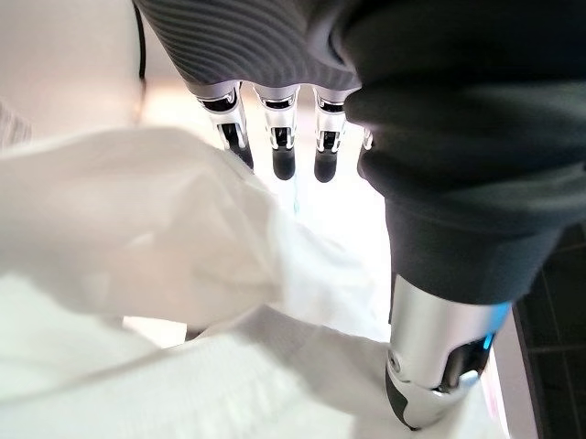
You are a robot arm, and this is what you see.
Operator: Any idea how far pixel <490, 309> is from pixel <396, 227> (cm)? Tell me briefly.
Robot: Roughly 2.2 cm.
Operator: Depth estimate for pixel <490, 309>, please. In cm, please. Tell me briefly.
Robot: Around 5.1 cm.
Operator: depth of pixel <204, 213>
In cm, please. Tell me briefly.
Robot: 14.5 cm from the camera.
